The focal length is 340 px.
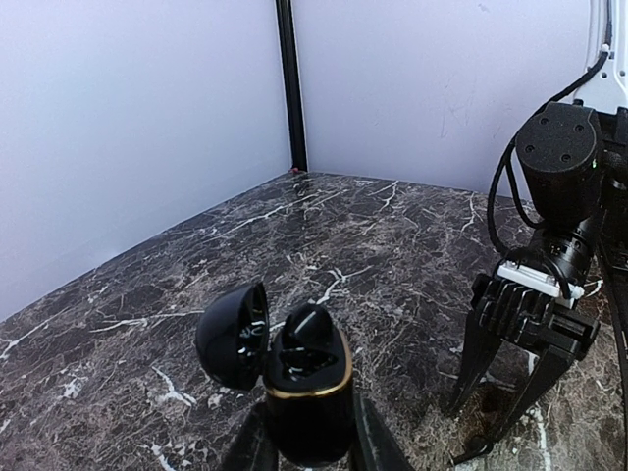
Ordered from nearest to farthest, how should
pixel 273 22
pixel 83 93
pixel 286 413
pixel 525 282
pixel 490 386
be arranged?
pixel 286 413 → pixel 525 282 → pixel 490 386 → pixel 83 93 → pixel 273 22

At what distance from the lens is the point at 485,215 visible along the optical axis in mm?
524

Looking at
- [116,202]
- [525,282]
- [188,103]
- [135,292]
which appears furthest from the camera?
[188,103]

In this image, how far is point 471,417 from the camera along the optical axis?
8.28 inches

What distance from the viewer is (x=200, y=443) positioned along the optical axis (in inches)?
8.48

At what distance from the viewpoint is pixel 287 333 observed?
9.1 cm

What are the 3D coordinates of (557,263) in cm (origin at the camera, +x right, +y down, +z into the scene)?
(17.5, 1.9, 18.9)

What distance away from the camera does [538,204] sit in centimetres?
19.0

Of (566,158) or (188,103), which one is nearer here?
(566,158)

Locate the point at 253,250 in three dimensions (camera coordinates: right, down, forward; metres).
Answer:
(-0.077, 0.021, 0.495)

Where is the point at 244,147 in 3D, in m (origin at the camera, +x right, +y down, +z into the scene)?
(-0.145, -0.212, 0.774)

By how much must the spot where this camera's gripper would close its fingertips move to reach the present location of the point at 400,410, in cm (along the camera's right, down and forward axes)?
(7.1, 8.0, 13.7)

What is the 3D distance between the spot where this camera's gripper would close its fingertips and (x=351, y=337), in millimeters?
228

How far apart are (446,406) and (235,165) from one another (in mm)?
673

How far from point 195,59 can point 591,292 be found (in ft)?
2.566

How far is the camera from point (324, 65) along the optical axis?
2.588 ft

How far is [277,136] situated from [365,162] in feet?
0.793

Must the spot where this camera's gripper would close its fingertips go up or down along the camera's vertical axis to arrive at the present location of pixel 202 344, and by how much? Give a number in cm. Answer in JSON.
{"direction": "up", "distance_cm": 2.8}

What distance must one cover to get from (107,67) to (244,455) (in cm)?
61.9

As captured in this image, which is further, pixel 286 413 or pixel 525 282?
pixel 525 282

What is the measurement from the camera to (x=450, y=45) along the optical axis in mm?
595

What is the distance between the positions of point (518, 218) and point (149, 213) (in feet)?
2.209

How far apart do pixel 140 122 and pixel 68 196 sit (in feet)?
0.623

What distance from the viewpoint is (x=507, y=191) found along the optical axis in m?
0.644

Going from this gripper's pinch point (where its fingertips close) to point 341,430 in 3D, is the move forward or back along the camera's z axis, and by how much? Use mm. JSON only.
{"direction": "back", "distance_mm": 19}

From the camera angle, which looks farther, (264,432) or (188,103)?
(188,103)

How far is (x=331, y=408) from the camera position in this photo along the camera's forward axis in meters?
0.070
